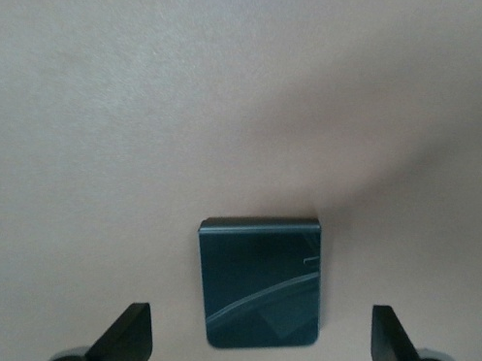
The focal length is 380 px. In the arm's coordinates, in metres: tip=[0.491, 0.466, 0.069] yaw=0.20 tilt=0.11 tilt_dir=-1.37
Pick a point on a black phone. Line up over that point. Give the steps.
Black phone: pixel (260, 281)
Spot straight below the gripper: (269, 259)
Offset right in the image: about -0.006 m
Offset up in the image: about -0.014 m
Image right, in the arm's axes = (cos(yaw), sin(yaw)) = (cos(0.20), sin(0.20)) = (0.980, 0.199)
Image up, in the arm's axes = (-sin(yaw), cos(yaw)) = (-0.199, 0.980)
Move = offset right * image right + offset up * image up = -0.006 * (0.980, 0.199) + (-0.014) * (-0.199, 0.980) = (-0.003, -0.015) m
New position = tip + move = (0.491, 0.466) + (-0.003, -0.015) = (0.488, 0.451) m
Distance to move = sqrt((-0.003)^2 + (-0.015)^2) = 0.015 m
Lined up to begin with (within 0.02 m)? 0.015 < 0.02, so yes
